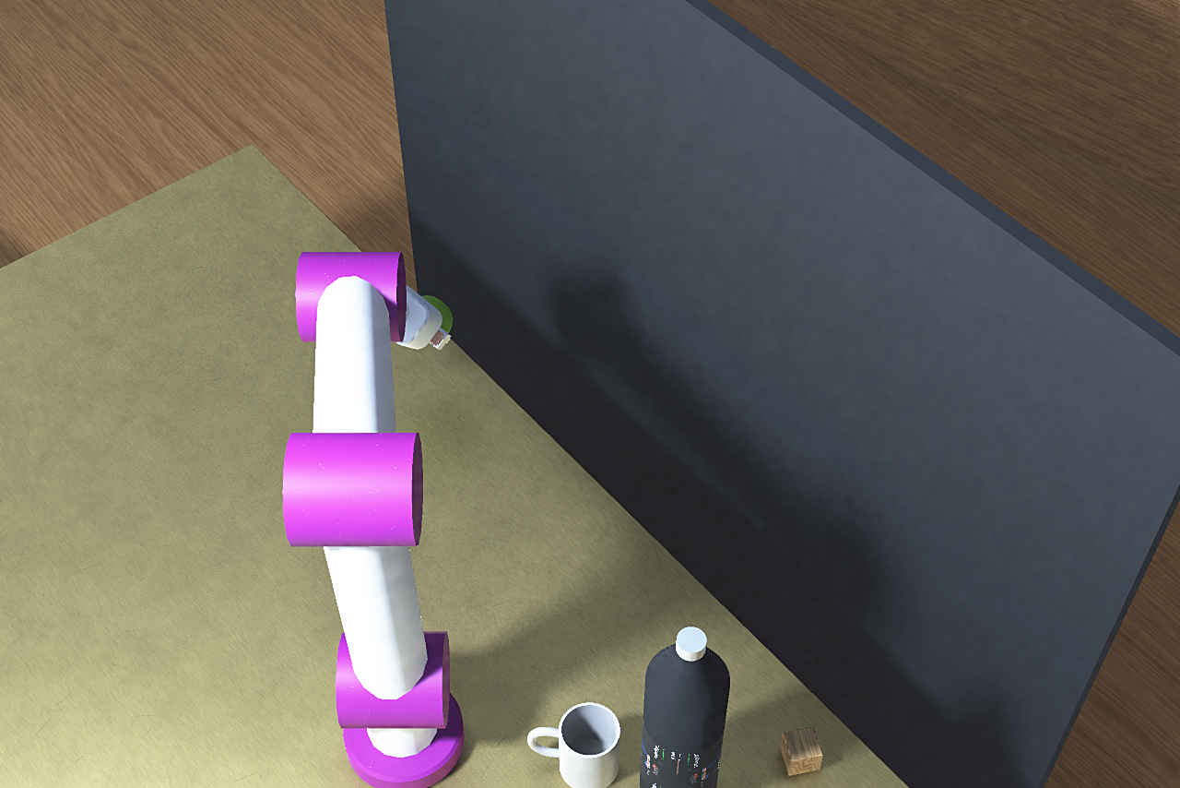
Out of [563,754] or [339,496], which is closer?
[339,496]

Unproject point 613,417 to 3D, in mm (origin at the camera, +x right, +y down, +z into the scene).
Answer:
(38, 38, 2666)

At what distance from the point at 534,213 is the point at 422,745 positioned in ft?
3.159

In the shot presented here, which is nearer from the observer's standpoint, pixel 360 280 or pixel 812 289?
pixel 360 280

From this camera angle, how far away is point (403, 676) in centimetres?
171.1

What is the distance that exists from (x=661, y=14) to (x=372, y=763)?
94.7cm

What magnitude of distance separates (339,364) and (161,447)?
636 millimetres

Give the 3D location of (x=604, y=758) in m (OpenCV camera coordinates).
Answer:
(0.016, 0.403, 1.805)

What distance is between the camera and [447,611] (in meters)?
2.012

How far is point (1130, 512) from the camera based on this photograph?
1.745m

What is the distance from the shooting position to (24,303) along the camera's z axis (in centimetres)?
234.2

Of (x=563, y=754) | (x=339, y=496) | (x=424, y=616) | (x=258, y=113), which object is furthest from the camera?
(x=258, y=113)

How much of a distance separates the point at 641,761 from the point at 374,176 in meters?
2.314

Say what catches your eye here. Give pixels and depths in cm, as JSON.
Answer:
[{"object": "block", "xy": [801, 751], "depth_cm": 185.1}]

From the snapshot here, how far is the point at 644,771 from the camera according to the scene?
180.6 cm

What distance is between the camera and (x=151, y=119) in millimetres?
3993

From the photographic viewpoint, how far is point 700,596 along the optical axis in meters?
2.027

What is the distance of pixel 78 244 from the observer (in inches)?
95.16
